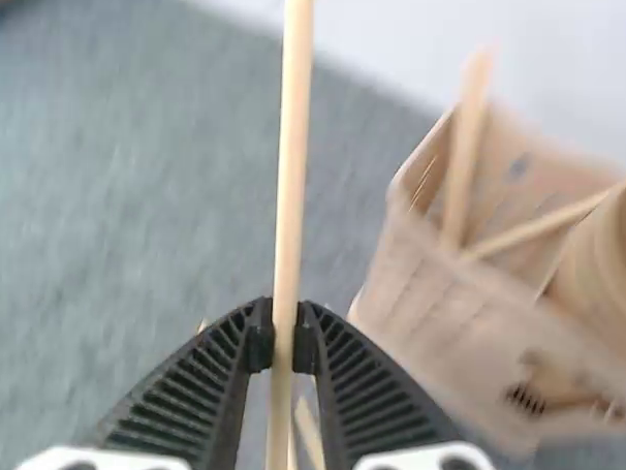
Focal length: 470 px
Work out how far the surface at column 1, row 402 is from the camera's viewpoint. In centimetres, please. Roughly 29.8 cm.
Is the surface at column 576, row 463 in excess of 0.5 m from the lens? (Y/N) N
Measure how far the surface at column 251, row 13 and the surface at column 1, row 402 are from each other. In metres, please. Close to 0.371 m.
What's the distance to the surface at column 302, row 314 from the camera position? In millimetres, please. It's about 131 mm away.
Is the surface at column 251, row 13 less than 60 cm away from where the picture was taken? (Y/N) Y
